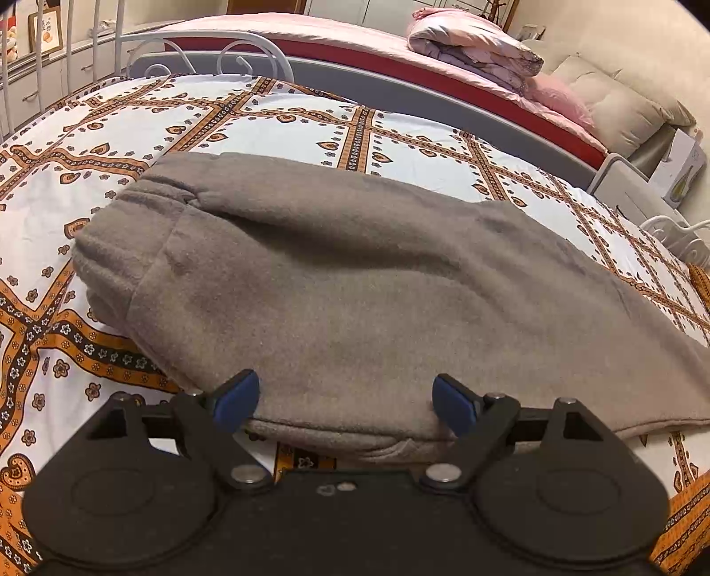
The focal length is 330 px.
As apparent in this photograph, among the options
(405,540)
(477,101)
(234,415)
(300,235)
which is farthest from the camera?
(477,101)

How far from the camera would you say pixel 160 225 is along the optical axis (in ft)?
0.505

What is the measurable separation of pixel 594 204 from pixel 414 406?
0.707 m

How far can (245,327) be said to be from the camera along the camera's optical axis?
0.486 ft

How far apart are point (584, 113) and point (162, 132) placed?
1616mm

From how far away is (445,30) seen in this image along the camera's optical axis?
2.945 ft

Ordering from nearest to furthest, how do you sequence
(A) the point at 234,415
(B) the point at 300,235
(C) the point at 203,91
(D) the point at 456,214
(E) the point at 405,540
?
(E) the point at 405,540 → (A) the point at 234,415 → (B) the point at 300,235 → (D) the point at 456,214 → (C) the point at 203,91

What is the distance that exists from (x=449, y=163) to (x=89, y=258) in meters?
0.434

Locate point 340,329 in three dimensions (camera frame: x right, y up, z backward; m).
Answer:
(-0.004, -0.014, -0.162)

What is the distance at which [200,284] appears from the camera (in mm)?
148

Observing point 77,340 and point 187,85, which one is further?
point 187,85

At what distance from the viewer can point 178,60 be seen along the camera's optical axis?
2.349 feet

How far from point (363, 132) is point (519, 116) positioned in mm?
949

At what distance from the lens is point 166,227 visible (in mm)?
155

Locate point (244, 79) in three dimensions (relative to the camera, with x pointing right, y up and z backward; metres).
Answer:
(-0.190, 0.407, -0.486)

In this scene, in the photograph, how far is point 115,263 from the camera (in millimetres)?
129

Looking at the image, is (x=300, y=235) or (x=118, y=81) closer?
(x=300, y=235)

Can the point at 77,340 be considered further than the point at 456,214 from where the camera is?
No

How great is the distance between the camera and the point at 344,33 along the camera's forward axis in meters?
0.999

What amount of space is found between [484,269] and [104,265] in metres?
0.242

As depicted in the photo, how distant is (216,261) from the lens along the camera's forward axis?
156 mm

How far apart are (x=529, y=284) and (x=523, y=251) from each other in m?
0.048

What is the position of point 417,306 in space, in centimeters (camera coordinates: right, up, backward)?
(4.0, -0.4, -18.7)
